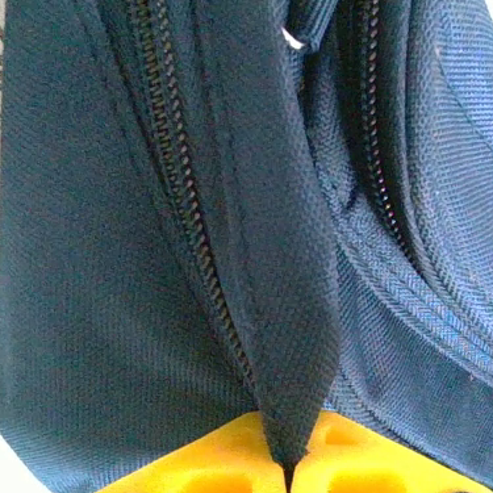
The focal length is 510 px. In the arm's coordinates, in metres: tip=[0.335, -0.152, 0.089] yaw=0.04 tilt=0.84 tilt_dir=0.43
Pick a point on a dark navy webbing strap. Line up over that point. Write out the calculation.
Dark navy webbing strap: at (280, 235)
Going straight down, the gripper lands at: (214, 402)
Error right in the picture ≈ -0.004 m
Error up in the picture ≈ 0.038 m
Picture right, in the arm's axes = (cos(yaw), sin(yaw)) = (cos(0.04), sin(0.04)) = (0.999, 0.040)
Picture up, in the arm's axes = (-sin(yaw), cos(yaw)) = (-0.040, 0.999)
Move = error right × picture right + error up × picture up = -0.004 × (0.999, 0.040) + 0.038 × (-0.040, 0.999) = (-0.006, 0.038) m
Target = tip + move = (0.335, -0.152) + (-0.006, 0.038) = (0.329, -0.114) m
Distance to move = √((-0.006)² + 0.038²) = 0.038 m
Lined up to begin with (within 0.02 m)? 0.038 ≥ 0.02, so no
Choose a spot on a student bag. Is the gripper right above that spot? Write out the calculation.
Student bag: at (103, 329)
Going straight down, the gripper lands at: (214, 402)
Error right in the picture ≈ -0.013 m
Error up in the picture ≈ 0.015 m
Picture right, in the arm's axes = (cos(yaw), sin(yaw)) = (cos(0.04), sin(0.04)) = (0.999, 0.040)
Picture up, in the arm's axes = (-sin(yaw), cos(yaw)) = (-0.040, 0.999)
Move = error right × picture right + error up × picture up = -0.013 × (0.999, 0.040) + 0.015 × (-0.040, 0.999) = (-0.014, 0.014) m
Target = tip + move = (0.335, -0.152) + (-0.014, 0.014) = (0.321, -0.138) m
Distance to move = √((-0.014)² + 0.014²) = 0.01980 m
Lined up (within 0.02 m)? 0.01980 < 0.02, so yes
